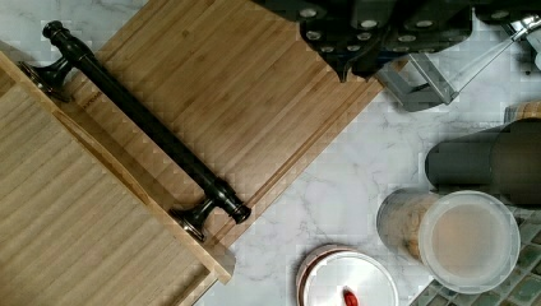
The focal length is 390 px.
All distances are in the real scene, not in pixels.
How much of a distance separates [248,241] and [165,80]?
9.33 inches

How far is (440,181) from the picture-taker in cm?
51.0

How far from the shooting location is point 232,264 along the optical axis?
459 mm

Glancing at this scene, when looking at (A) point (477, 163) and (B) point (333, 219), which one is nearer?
(A) point (477, 163)

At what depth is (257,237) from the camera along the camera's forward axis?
1.716 feet

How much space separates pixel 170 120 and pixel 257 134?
4.43 inches

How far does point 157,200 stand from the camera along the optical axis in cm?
42.3

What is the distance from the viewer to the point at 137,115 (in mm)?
446

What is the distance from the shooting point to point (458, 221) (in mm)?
390

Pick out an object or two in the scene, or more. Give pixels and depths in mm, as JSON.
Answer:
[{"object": "drawer", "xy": [63, 211], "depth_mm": 488}, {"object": "cutting board", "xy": [243, 82], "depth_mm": 515}, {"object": "lidded jar", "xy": [466, 240], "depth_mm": 386}, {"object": "black bar handle", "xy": [147, 124], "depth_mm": 445}, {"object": "marble counter", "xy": [356, 172], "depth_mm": 534}]

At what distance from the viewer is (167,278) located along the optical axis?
49.2 cm

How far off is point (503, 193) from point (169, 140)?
1.168ft

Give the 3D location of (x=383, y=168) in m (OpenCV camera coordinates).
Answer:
(0.146, 0.027, 0.537)

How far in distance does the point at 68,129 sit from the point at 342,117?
323 mm

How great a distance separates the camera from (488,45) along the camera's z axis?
21.83 inches

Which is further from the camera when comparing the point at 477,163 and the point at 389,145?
the point at 389,145

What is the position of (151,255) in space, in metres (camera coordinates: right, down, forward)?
(-0.156, 0.133, 0.493)
